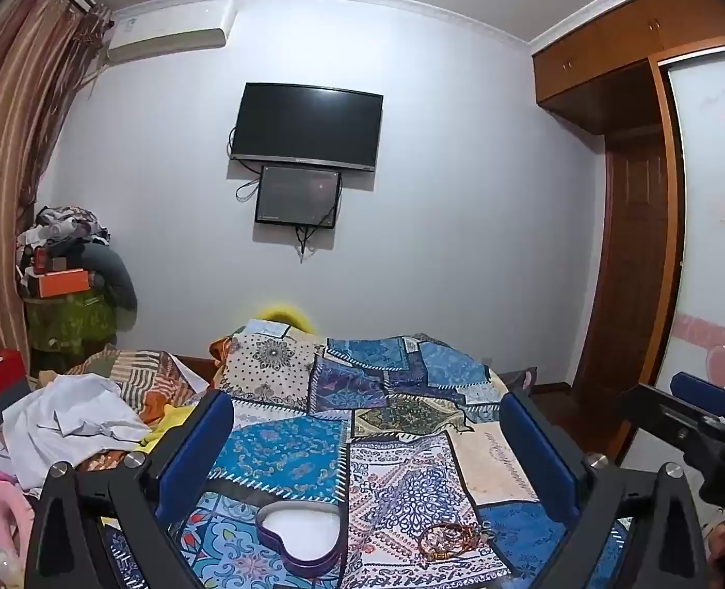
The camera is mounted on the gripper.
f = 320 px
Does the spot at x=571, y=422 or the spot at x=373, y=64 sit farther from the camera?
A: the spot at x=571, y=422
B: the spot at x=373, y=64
A: the spot at x=571, y=422
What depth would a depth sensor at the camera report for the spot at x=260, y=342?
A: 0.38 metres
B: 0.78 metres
B: 0.78 metres
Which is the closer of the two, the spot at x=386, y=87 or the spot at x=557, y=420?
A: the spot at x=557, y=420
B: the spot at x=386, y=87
B: the spot at x=386, y=87
